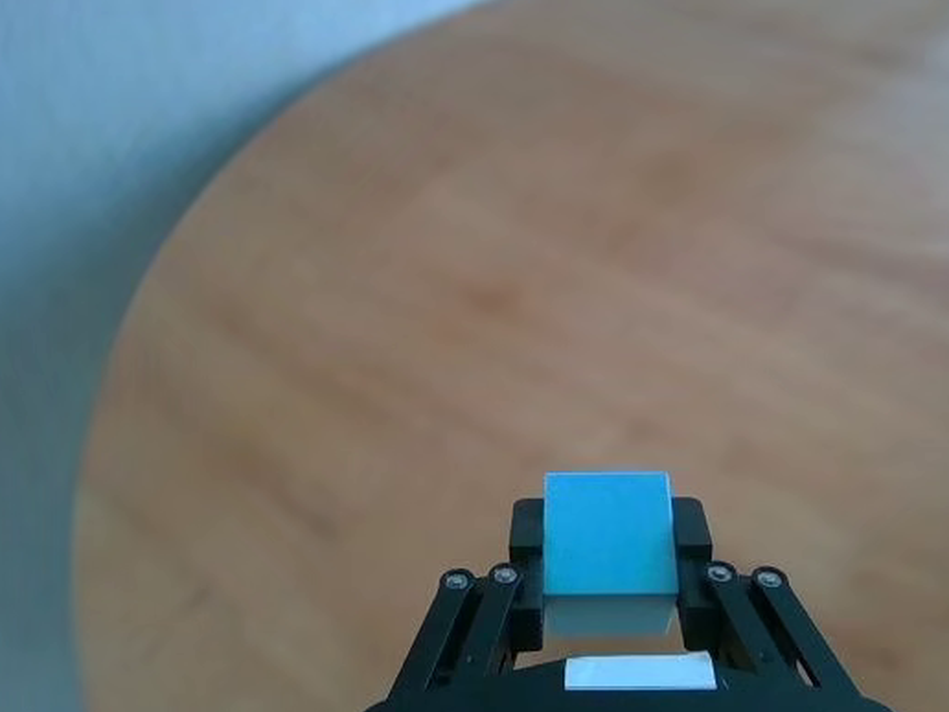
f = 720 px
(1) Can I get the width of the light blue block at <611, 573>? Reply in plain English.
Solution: Just about 1.1 in.
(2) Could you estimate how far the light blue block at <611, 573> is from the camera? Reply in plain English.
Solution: 5.9 in, roughly.
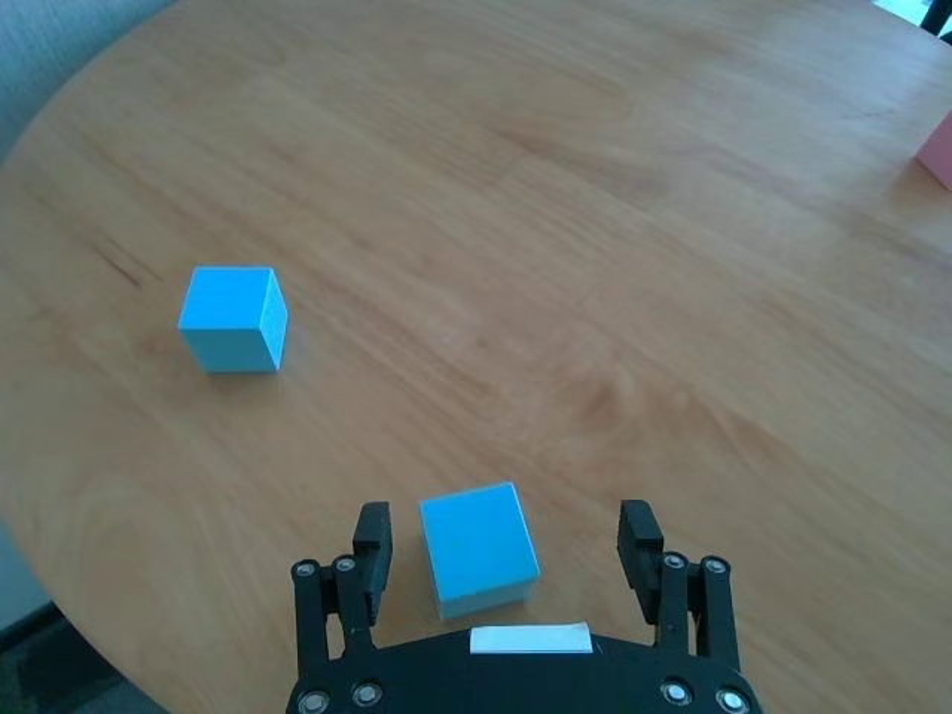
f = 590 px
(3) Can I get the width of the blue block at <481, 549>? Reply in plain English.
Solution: Just about 1.2 in.
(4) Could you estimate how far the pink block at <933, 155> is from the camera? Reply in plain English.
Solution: 12.4 in, roughly.
